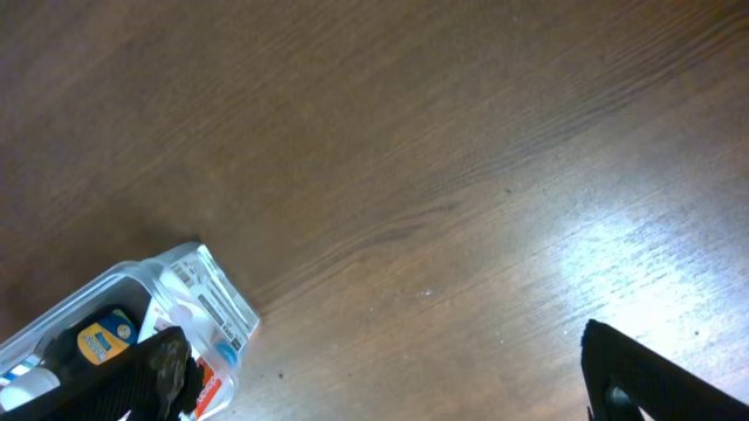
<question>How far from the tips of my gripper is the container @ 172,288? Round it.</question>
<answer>24 centimetres</answer>
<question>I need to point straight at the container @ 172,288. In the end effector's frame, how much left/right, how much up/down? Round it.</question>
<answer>left 15 centimetres / down 10 centimetres</answer>
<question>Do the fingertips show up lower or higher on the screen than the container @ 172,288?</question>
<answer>lower</answer>
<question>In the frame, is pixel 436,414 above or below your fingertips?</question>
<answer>below</answer>
